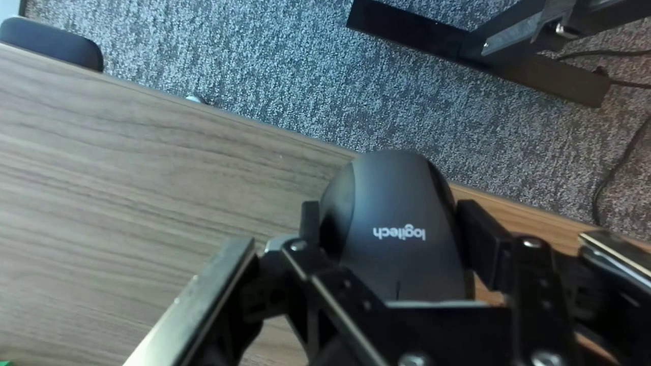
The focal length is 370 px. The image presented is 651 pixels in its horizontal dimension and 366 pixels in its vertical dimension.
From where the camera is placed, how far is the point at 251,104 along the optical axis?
3.084ft

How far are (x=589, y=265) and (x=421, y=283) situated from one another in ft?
0.19

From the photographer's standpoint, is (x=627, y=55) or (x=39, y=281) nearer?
(x=39, y=281)

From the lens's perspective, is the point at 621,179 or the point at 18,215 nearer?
the point at 18,215

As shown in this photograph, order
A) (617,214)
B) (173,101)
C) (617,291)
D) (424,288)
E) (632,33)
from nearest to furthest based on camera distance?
(617,291) → (424,288) → (173,101) → (632,33) → (617,214)

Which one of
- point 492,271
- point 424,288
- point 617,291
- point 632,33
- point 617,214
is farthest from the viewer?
point 617,214

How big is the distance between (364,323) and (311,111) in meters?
0.88

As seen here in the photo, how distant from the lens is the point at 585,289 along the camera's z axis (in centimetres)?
11.3

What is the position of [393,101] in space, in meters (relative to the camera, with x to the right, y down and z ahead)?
(0.171, -0.201, 0.926)

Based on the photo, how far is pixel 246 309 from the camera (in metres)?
0.11

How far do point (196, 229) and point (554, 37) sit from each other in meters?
0.28

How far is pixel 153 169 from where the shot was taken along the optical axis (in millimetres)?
226

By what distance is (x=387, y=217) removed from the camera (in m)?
0.16

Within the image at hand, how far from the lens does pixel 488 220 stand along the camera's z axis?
0.14 metres

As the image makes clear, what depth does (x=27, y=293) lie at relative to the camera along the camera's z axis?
240mm

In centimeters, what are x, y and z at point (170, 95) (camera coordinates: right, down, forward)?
(-9.1, -5.2, 22.1)

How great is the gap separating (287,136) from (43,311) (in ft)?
0.64

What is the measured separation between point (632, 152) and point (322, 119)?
77.1cm

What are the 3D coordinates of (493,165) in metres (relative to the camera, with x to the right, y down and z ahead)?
(0.426, -0.044, 0.944)

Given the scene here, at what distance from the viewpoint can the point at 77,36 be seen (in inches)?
9.90

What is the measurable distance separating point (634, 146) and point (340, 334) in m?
1.14

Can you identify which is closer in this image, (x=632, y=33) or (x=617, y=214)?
(x=632, y=33)

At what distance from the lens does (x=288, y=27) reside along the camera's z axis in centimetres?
90.4
